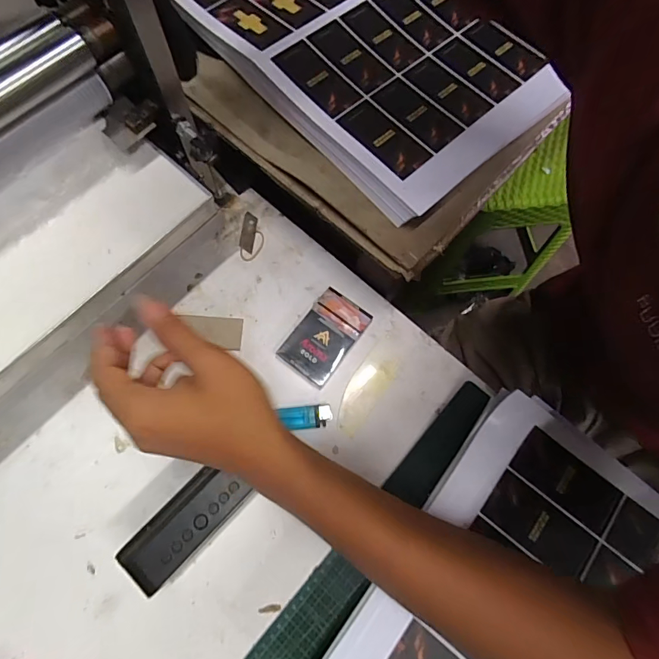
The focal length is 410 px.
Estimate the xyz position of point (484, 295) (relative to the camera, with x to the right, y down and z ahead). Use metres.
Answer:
(0.464, -0.101, 1.233)

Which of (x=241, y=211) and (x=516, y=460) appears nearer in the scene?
(x=516, y=460)

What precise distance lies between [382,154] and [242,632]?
18.59 inches

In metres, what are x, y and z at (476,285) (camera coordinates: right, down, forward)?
(0.398, -0.118, 1.113)

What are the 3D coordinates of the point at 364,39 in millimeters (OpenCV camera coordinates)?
(39, -319, 453)

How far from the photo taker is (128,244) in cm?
36.1

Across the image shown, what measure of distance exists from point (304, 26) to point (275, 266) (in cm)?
25.9

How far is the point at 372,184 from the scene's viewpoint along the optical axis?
1.319 feet

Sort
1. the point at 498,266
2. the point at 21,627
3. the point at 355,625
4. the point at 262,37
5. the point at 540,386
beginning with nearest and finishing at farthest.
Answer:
1. the point at 355,625
2. the point at 21,627
3. the point at 262,37
4. the point at 540,386
5. the point at 498,266

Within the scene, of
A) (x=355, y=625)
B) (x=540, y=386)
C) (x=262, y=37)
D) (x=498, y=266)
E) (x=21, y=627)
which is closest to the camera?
(x=355, y=625)

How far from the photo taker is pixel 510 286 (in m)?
1.12

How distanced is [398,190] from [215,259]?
0.753 ft

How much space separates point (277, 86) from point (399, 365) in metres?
0.32

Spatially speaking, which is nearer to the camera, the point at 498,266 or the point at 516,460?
the point at 516,460

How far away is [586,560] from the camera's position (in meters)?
0.36

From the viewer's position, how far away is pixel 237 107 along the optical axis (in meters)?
0.46

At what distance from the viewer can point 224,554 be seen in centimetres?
39.0

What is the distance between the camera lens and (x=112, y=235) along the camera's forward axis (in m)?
0.36

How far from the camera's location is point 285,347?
0.44 m

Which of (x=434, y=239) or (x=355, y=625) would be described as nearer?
(x=355, y=625)

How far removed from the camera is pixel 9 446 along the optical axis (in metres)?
0.42

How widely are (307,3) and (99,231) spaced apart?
1.138ft

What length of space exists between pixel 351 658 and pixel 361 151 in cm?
43.7
